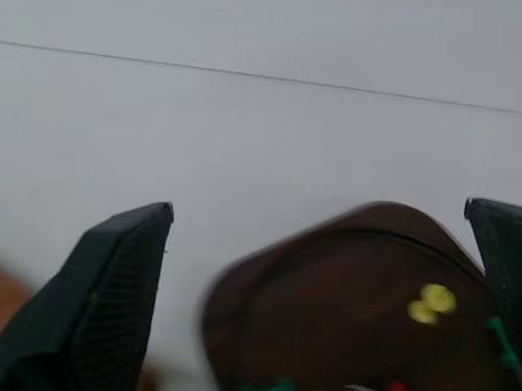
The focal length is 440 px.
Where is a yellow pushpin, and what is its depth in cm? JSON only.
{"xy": [436, 297], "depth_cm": 16.5}
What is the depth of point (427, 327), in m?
0.158
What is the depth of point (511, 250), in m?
0.085
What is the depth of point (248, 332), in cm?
15.4
